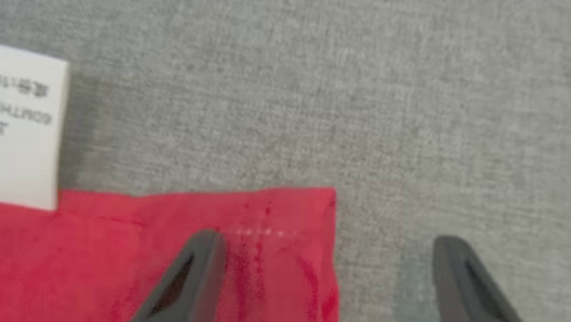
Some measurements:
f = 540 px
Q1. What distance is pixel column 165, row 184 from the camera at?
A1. Roughly 0.119 metres from the viewpoint.

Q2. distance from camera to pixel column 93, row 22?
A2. Depth: 0.132 metres.

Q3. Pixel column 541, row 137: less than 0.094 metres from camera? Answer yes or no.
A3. No.

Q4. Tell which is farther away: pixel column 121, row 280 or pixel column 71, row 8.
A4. Pixel column 71, row 8, by depth.

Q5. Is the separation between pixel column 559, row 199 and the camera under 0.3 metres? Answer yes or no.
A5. Yes.

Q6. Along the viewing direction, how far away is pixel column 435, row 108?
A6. 0.126 metres.

